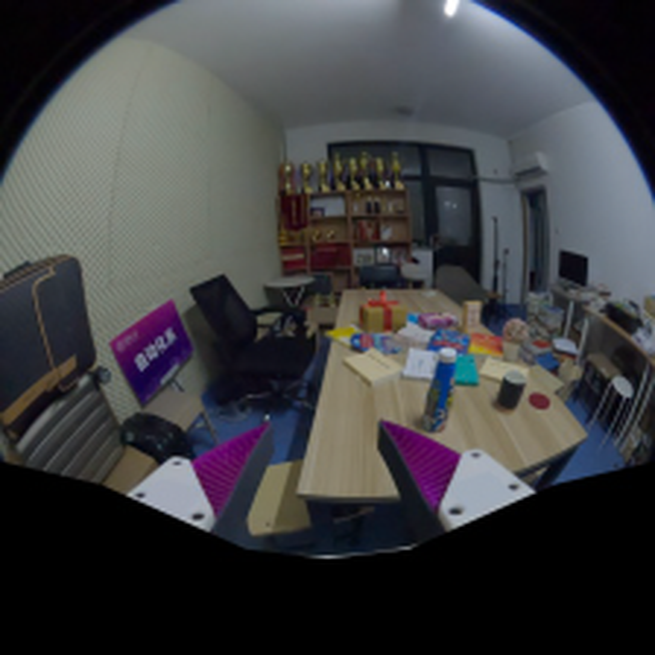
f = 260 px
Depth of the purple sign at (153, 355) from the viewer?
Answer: 1.25 metres
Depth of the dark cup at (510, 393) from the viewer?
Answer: 0.56 metres
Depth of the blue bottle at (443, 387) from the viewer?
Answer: 0.54 metres
